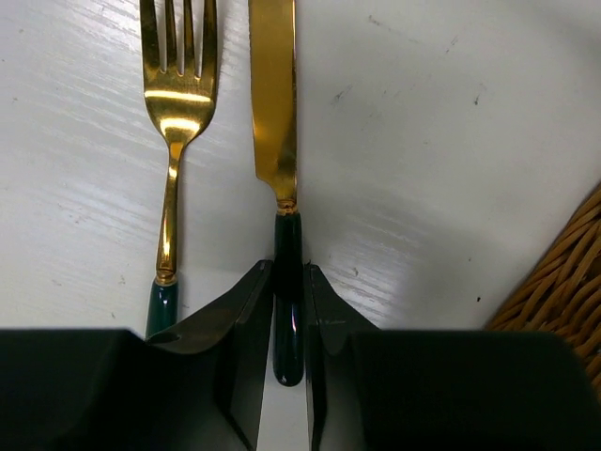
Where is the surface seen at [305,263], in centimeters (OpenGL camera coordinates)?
(0.2, -1.4, -15.0)

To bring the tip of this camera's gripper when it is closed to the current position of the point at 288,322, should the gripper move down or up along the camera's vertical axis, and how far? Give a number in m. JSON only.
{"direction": "down", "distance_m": 0.021}

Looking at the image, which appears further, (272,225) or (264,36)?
(272,225)

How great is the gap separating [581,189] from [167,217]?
0.535ft

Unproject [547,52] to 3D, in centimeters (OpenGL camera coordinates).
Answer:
(8.5, 6.1, -12.6)

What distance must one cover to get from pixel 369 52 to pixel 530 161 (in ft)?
0.25

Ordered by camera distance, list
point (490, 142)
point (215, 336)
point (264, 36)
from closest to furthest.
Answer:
point (215, 336) < point (264, 36) < point (490, 142)

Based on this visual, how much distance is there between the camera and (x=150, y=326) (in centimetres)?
15.0

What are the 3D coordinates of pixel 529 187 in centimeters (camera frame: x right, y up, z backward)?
(9.0, 1.6, -14.4)

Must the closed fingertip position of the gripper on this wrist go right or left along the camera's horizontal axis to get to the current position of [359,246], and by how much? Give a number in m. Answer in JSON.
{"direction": "right", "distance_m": 0.030}

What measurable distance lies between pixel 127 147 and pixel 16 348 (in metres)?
0.11

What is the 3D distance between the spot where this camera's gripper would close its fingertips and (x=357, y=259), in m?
0.03

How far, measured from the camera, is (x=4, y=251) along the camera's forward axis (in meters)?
0.14

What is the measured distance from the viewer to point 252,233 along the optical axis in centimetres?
14.4

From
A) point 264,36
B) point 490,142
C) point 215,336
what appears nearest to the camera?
point 215,336

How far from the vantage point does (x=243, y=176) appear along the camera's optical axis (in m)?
0.14

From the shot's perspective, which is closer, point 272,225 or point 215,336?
point 215,336

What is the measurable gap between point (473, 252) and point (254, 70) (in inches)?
4.42

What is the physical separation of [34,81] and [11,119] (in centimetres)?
1.6

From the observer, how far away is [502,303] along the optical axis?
16.5cm

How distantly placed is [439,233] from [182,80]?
0.365 ft

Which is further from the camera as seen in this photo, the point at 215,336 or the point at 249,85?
the point at 249,85

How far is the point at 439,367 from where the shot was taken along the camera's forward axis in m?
0.03

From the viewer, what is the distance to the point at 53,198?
133 mm

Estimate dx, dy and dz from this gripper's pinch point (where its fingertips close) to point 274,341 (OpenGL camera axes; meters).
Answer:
(-0.005, -0.031, -0.005)

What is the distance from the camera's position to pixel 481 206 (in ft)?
0.48

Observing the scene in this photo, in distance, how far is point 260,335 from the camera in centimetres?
11.4
